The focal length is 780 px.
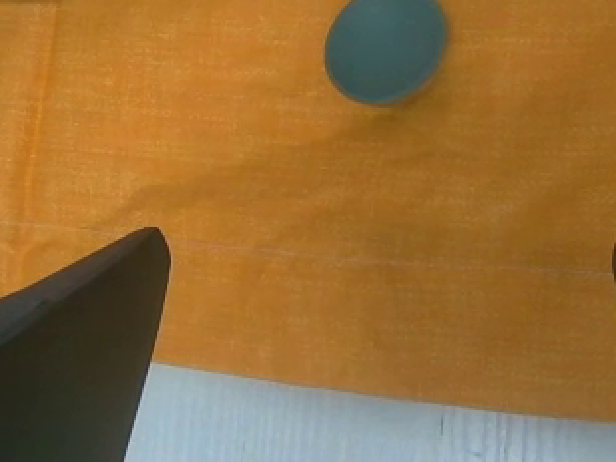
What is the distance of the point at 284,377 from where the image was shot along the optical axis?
10.89 inches

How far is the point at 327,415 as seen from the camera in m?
0.276

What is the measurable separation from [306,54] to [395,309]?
9.4 cm

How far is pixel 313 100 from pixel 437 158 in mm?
49

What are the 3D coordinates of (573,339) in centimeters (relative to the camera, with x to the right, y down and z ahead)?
(8.4, 3.4, 24.3)

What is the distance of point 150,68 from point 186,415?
0.418 feet

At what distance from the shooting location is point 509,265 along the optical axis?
24.8 cm

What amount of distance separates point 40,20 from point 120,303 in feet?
0.696

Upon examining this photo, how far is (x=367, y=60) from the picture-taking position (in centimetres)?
26.0

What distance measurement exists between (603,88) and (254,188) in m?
0.123

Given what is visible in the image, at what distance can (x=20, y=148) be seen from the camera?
0.312 metres

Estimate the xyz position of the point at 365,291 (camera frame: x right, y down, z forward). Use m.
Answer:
(0.020, 0.020, 0.264)

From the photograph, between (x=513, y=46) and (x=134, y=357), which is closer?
(x=134, y=357)

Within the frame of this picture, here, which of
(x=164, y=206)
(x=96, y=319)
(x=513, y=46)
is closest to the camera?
(x=96, y=319)

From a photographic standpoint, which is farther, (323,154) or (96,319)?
(323,154)

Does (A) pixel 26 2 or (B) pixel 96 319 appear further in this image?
(A) pixel 26 2

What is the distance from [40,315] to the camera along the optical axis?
0.344 ft

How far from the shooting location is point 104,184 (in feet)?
0.982

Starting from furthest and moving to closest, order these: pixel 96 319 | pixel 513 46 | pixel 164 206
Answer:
pixel 164 206 → pixel 513 46 → pixel 96 319

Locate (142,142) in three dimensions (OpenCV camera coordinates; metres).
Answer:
(-0.061, -0.033, 0.294)

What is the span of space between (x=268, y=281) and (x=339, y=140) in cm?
5.5

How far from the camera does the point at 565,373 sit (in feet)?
0.801

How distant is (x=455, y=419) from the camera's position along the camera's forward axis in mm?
260
